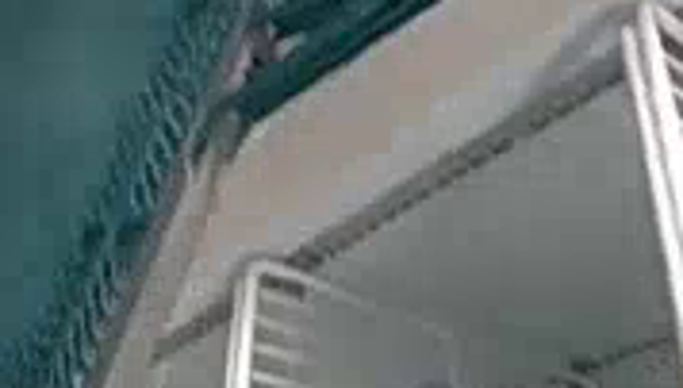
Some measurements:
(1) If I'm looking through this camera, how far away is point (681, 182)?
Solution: I'd say 10.6 in.
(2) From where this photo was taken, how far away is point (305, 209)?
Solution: It's 18.5 in away.
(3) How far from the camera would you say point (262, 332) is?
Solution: Depth: 20.3 in.
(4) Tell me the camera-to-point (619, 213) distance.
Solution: Point (619, 213) sits about 18.3 in away.
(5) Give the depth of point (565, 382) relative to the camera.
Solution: Around 26.4 in.
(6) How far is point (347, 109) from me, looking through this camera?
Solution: Maybe 17.0 in.
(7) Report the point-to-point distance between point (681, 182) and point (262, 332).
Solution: Looks like 12.1 in.
